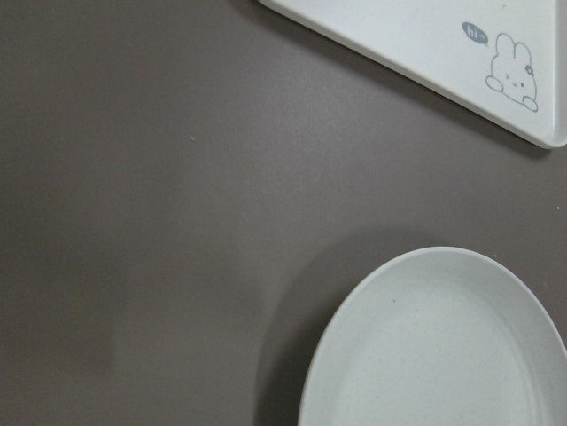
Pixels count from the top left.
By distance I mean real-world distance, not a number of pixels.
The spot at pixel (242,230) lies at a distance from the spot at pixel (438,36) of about 226 mm.
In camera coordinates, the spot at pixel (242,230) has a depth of 227 mm.
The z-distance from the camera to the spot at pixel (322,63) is 272 mm.
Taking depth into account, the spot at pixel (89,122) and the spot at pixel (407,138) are 201 mm apart.
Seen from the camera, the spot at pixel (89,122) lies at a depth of 208 mm.
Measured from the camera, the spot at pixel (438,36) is 320 mm away.
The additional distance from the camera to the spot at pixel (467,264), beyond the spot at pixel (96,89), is 43 mm.
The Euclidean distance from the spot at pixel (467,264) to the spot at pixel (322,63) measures 158 mm.
